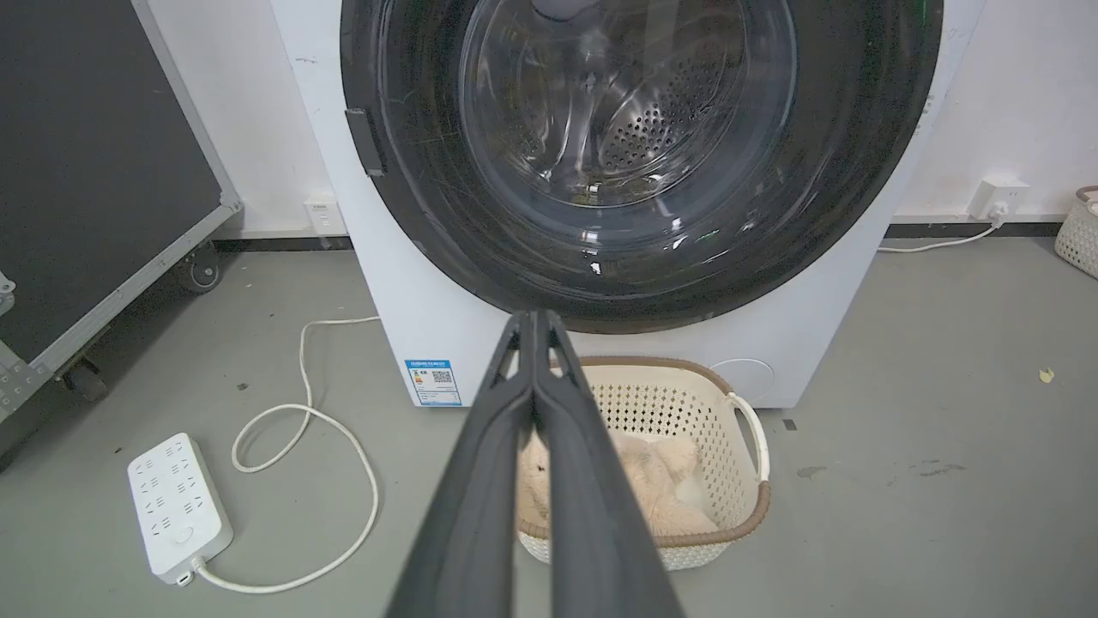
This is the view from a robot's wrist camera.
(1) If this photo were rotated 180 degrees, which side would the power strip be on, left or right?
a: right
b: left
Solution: a
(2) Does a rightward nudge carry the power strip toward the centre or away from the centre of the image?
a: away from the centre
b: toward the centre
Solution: b
